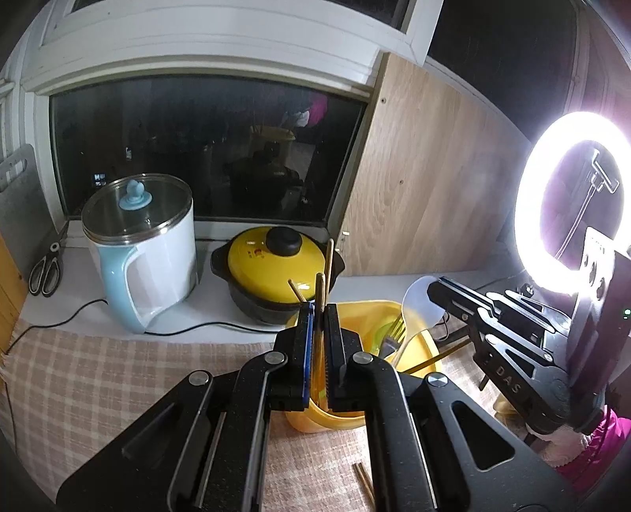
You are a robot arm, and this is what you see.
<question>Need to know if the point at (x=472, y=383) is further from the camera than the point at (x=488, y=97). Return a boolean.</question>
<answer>false</answer>
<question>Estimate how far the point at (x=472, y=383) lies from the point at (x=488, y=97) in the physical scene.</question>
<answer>~25.4 inches</answer>
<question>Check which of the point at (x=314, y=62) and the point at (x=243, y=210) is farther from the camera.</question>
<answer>the point at (x=243, y=210)</answer>
